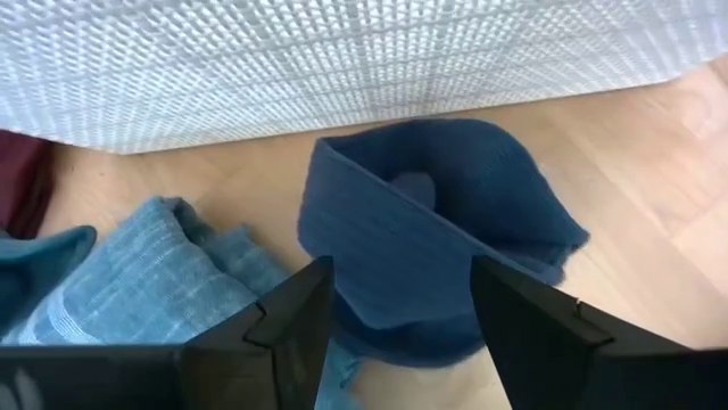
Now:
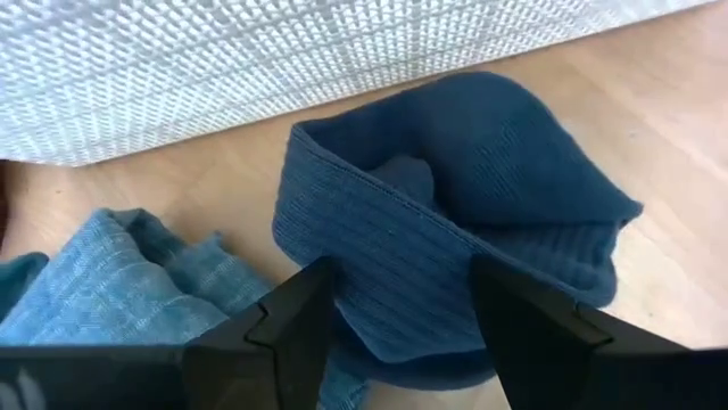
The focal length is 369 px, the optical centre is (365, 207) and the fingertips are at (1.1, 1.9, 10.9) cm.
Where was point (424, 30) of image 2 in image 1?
[436, 84]
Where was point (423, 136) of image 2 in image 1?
[430, 157]
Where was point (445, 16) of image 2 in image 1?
[453, 77]
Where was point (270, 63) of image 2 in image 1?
[300, 80]
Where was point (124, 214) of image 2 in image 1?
[169, 201]
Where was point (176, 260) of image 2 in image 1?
[209, 244]
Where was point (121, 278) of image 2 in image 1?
[173, 255]
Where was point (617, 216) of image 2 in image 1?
[569, 241]
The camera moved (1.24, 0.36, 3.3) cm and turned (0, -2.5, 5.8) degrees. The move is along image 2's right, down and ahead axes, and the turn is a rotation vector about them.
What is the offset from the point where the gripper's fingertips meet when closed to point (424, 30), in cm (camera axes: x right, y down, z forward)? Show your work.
Same point in image 1: (436, 84)
Lens distortion: small
Corrected for the turn = (436, 84) rotated by (0, 2.5, -5.8) degrees = (440, 76)
Parallax in y = 76 - 30 = 46 px
Pixels from centre = 76 - 207 = -131 px
Depth = (focal length × move down - pixels from centre × move ahead) / parallax = (369 × 0.36 - (-131) × 3.3) / 46 = (132.84 - (-432.3)) / 46 = 565.14 / 46 = 12.3 cm
Right of the camera = (x - centre x) × depth / focal length = (424 - 365) × 12.3 / 369 = 2.0 cm
Down from the camera = (y - centre y) × depth / focal length = (30 - 207) × 12.3 / 369 = -5.9 cm
Offset = (right, down, depth) - fingertips = (2.0, -5.9, 12.3) - (1.1, 1.9, 10.9) = (0.9, -7.8, 1.4) cm
Would closing now pinch that exact spot? no
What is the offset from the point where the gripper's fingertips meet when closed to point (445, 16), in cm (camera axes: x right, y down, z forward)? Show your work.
Same point in image 1: (453, 77)
Lens distortion: small
Corrected for the turn = (453, 77) rotated by (0, 2.5, -5.8) degrees = (456, 66)
Parallax in y = 66 - 16 = 50 px
Pixels from centre = 66 - 207 = -141 px
Depth = (focal length × move down - pixels from centre × move ahead) / parallax = (369 × 0.36 - (-141) × 3.3) / 50 = (132.84 - (-465.3)) / 50 = 598.14 / 50 = 12.0 cm
Right of the camera = (x - centre x) × depth / focal length = (445 - 365) × 12.0 / 369 = 2.6 cm
Down from the camera = (y - centre y) × depth / focal length = (16 - 207) × 12.0 / 369 = -6.2 cm
Offset = (right, down, depth) - fingertips = (2.6, -6.2, 12.0) - (1.1, 1.9, 10.9) = (1.5, -8.1, 1.1) cm
Would closing now pinch that exact spot? no
